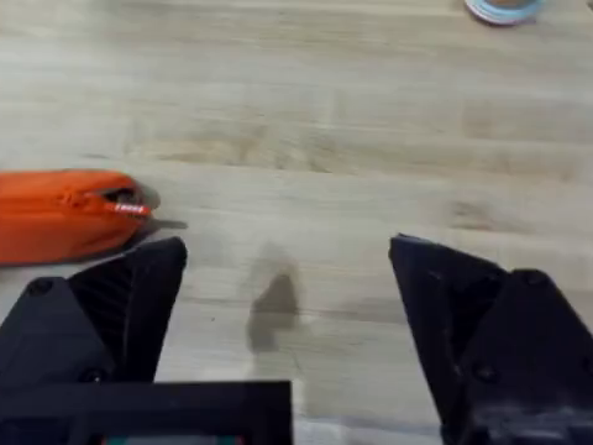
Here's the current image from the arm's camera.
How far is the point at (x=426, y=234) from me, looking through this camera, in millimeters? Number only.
423
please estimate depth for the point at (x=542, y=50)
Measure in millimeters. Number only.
463
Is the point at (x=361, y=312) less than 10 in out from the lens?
No.
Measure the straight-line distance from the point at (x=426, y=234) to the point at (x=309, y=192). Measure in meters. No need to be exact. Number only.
0.12
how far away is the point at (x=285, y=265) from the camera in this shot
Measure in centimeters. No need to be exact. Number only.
42
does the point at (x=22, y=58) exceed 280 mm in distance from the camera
Yes.
